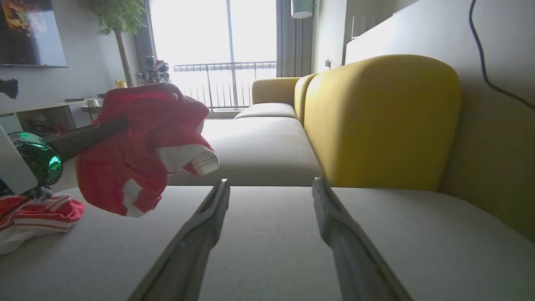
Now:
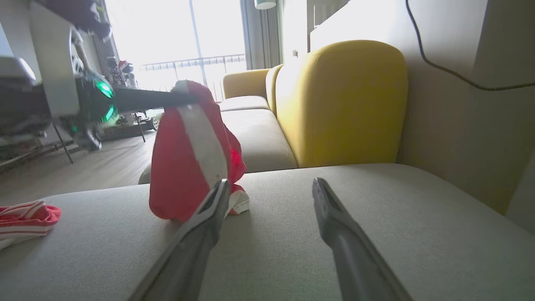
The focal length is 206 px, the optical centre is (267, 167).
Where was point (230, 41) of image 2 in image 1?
[262, 48]
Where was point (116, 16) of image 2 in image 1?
[158, 18]
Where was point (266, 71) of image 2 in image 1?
[296, 79]
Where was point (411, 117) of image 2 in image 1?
[461, 143]
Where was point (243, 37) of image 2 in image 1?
[275, 44]
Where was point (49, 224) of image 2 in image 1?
[72, 221]
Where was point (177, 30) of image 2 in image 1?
[213, 34]
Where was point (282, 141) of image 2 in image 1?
[311, 154]
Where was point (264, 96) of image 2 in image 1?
[292, 104]
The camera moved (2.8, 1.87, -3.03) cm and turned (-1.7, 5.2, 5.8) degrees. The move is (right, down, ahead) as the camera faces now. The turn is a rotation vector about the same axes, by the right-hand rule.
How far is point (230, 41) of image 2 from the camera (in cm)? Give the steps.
In image 1: (262, 48)
Lens distortion: small
Without the rotation = (262, 48) rotated by (1.7, -5.2, -5.8) degrees = (230, 41)
Parallax in x = 230 − 230 = 0 px, too small to triangulate
Depth by eye ≈ 360.7 cm
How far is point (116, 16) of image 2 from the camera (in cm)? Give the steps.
In image 1: (158, 18)
Lens distortion: too large to triangulate
Depth by eye ≈ 334.4 cm
